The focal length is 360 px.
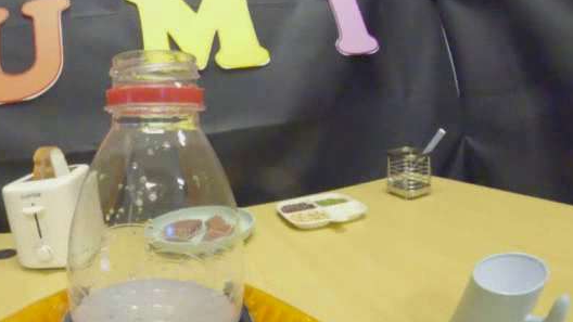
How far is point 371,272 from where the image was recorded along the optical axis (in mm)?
436

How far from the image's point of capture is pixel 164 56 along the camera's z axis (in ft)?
0.31

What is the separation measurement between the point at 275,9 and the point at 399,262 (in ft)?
2.56

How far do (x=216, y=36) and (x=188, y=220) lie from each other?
834 mm

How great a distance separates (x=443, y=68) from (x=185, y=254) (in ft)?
4.16

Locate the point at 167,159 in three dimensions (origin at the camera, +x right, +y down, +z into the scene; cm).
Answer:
(-3.3, 0.0, 9.5)

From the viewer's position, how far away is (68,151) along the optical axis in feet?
2.25

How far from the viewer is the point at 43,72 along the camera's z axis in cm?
65.4

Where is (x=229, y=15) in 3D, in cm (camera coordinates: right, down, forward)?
(-12.1, -42.7, 84.1)

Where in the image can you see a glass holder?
(410,170)

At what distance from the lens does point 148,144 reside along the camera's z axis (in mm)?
94

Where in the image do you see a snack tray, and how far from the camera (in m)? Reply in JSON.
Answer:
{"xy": [321, 210], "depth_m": 0.685}

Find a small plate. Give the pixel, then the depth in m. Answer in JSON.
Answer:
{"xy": [198, 228], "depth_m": 0.095}

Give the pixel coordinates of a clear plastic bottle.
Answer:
(155, 259)

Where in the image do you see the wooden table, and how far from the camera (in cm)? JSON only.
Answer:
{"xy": [383, 270], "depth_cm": 43.8}

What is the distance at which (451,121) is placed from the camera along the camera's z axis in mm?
1156

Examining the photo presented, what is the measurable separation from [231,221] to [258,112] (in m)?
0.78

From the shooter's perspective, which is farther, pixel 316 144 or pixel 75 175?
pixel 316 144

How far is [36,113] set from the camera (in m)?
0.66

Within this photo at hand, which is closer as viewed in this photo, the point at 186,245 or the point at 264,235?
the point at 186,245

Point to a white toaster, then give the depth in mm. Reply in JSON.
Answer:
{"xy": [40, 213], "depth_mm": 425}

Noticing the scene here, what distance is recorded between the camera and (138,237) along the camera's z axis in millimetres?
88

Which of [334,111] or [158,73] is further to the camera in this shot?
[334,111]
